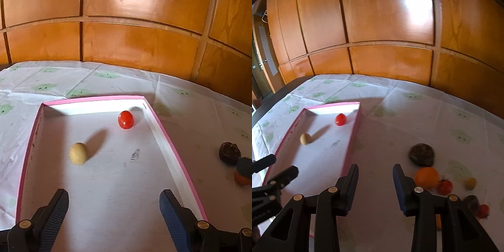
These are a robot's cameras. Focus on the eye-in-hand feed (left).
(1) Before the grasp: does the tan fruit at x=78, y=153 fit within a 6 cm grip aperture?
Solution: Yes.
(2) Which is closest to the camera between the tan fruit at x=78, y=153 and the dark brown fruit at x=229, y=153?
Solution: tan fruit
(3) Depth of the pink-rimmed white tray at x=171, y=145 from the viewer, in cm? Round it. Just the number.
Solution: 21
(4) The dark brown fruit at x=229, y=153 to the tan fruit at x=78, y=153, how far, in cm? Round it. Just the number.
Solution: 24
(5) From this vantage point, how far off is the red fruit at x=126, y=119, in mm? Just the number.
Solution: 251
